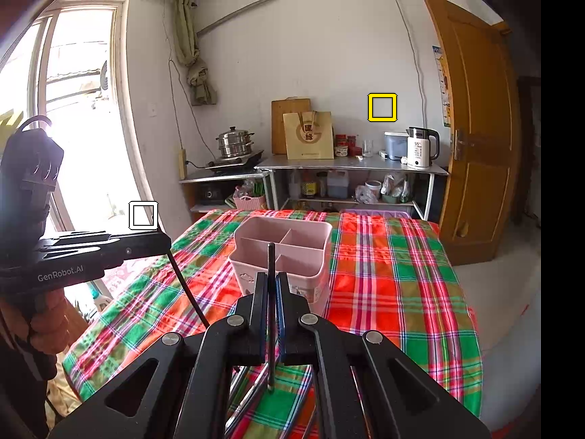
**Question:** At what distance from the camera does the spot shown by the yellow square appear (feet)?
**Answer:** Looks like 3.8 ft.

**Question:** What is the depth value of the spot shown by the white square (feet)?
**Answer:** Roughly 4.4 ft.

